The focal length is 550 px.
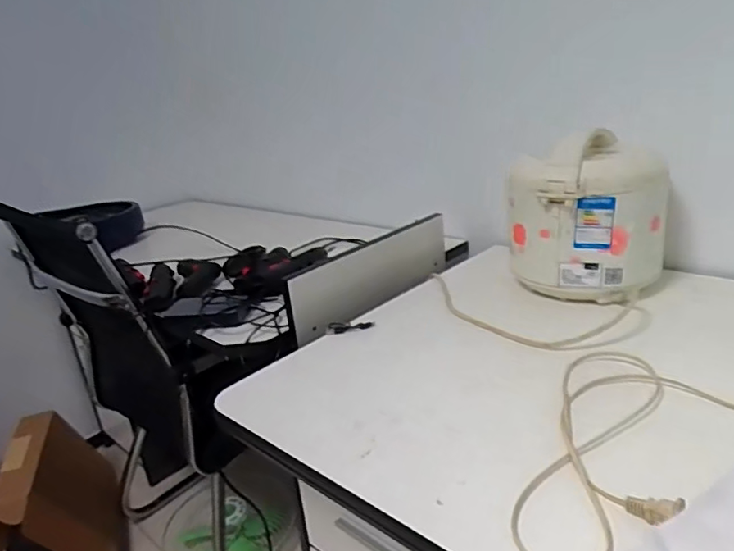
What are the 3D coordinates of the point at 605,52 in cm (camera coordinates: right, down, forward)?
(81.6, -76.0, 188.7)

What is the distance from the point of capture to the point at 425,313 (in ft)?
2.734

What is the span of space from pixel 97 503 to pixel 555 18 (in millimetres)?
2014

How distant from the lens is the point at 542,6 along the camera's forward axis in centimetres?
185.4

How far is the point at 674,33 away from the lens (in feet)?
5.689

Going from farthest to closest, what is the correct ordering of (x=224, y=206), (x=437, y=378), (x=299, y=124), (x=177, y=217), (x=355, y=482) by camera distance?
(x=299, y=124) → (x=224, y=206) → (x=177, y=217) → (x=437, y=378) → (x=355, y=482)

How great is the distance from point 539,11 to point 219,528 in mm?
1829

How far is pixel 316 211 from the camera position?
2.040 m

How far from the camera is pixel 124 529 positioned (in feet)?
4.613

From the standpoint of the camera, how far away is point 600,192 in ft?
2.434

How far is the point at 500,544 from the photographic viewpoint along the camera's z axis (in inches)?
19.06

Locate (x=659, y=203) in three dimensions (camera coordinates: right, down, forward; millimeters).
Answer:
(405, -99, 766)

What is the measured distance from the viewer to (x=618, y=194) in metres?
0.739

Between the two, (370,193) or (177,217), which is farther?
(370,193)

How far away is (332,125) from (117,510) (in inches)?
54.86

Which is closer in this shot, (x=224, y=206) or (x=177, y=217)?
(x=177, y=217)

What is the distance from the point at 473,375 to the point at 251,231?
1289 millimetres

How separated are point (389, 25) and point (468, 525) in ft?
5.853

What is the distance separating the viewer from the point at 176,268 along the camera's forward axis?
3.694 feet

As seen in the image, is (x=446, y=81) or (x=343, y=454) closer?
(x=343, y=454)

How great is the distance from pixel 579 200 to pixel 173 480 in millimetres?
1334

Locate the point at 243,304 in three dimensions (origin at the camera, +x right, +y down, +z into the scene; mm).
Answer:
(-204, 48, 912)

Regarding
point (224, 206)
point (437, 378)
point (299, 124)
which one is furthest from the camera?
point (299, 124)
